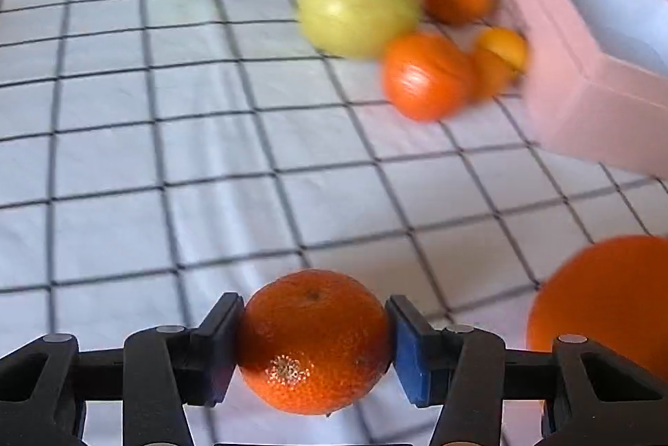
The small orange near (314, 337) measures 4.0 centimeters across.
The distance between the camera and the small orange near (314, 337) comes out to 11.9 centimeters.
